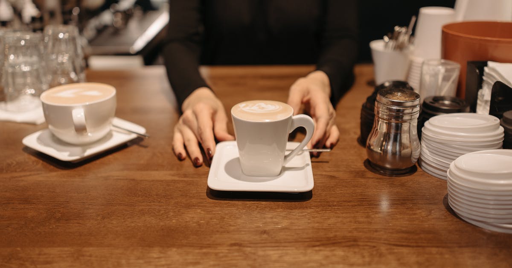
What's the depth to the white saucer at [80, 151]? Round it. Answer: The white saucer at [80, 151] sits about 0.84 m away.
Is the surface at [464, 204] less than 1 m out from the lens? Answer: yes
